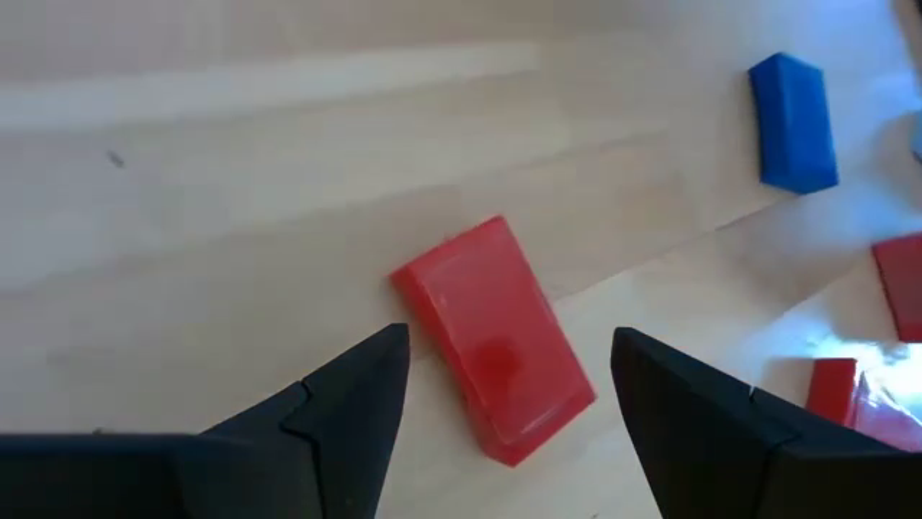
- Suppose the image is a map with north at the bottom. Is the small blue block at pixel <788, 88> north of the red charger block at pixel <468, 287>?
[A] yes
[B] no
- [B]
- If one arm comes in from the left edge of the photo and another from the right, which arm is farther from the small blue block at pixel <788, 88>, left or right?
[A] left
[B] right
- [A]
- If you number the objects in this photo along a horizontal line so that the small blue block at pixel <788, 88> gets a smaller number than the red charger block at pixel <468, 287>, do you start counting from the right or left?
[A] right
[B] left
- [A]
